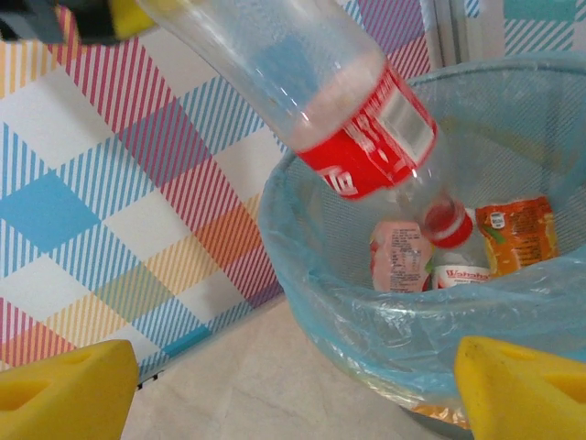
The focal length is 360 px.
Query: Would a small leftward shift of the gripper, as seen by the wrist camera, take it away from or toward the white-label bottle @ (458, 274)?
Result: away from
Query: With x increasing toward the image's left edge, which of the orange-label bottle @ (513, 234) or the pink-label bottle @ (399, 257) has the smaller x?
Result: the orange-label bottle
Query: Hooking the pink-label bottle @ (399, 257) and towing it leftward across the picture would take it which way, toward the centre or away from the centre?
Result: toward the centre
